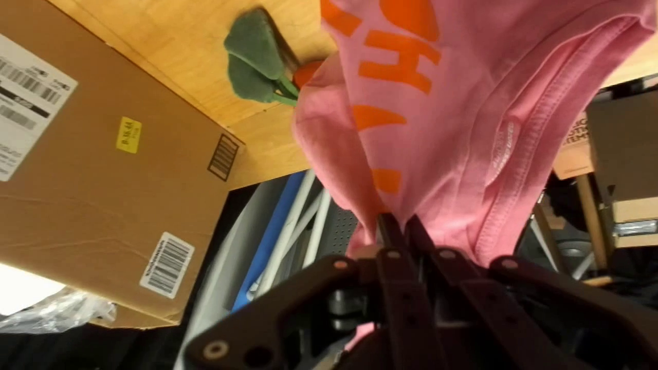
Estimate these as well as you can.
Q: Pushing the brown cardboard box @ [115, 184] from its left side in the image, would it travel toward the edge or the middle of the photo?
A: The middle
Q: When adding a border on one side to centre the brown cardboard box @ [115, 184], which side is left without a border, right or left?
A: Right
